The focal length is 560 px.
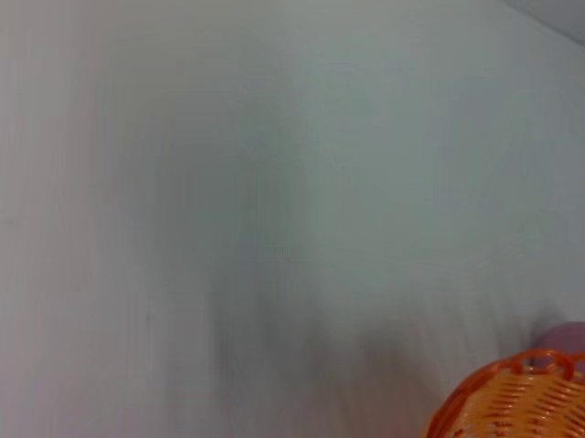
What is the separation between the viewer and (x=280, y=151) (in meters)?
0.260

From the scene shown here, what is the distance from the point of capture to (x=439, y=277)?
30.4cm

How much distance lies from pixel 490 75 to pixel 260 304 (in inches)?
11.62

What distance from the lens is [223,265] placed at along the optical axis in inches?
8.68

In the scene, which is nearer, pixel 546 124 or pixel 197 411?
pixel 197 411

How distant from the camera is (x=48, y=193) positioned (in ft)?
0.615

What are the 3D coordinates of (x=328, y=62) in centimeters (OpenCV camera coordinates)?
(2.3, -8.7, 30.5)

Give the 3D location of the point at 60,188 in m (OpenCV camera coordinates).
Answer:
(-0.076, -0.011, 0.190)

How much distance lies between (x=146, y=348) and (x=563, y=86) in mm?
468

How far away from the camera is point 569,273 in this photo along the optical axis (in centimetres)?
39.9

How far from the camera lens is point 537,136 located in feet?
1.446

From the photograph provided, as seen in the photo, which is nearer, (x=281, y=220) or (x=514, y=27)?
(x=281, y=220)

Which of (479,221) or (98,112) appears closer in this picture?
(98,112)

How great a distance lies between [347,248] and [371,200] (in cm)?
3.6

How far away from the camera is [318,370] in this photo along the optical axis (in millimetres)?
233

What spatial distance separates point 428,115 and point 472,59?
0.093m

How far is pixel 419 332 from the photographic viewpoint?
27.9cm
